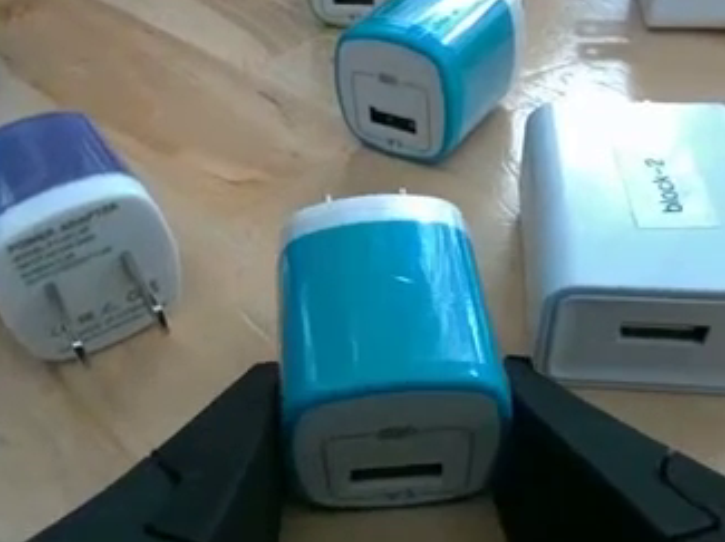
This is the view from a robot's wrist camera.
How big is the teal charger block located at (384, 337) along its longest side in centimeters? Round it. Say it as you would aloud. Four centimetres.
Can you estimate how wide the teal charger block located at (384, 337) actually is in centimeters? Round it. Say it as you would aloud. Three centimetres.
How far is the teal charger block located at (384, 337) from me, looking through this camera in centimeters? Round it. Say it as you would aloud. Nine centimetres.
